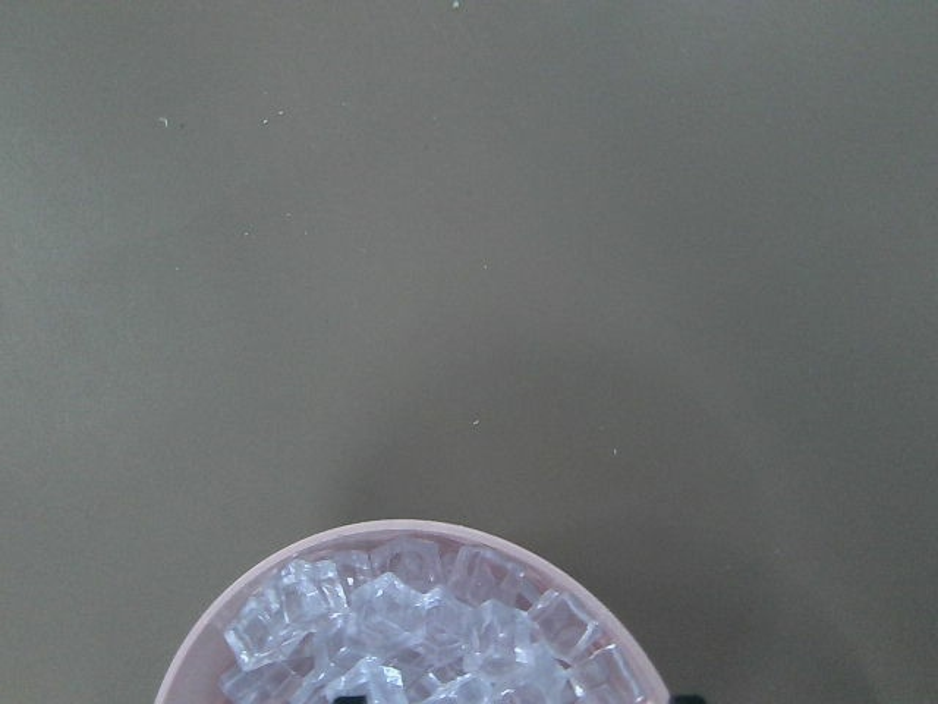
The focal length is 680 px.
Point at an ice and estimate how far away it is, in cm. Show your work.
Position in the image: (412, 558)
Endpoints: (380, 546), (442, 573)
Span in the image = sqrt((442 - 380)^2 + (573 - 546)^2) = 68 px
Physical span: about 2.8 cm
Distance from the camera = focal length * physical span / span in the image = 680 * 2.8 / 68 = 28.0 cm
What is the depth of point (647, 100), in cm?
34.9
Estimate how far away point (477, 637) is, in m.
0.27
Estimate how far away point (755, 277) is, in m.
0.33
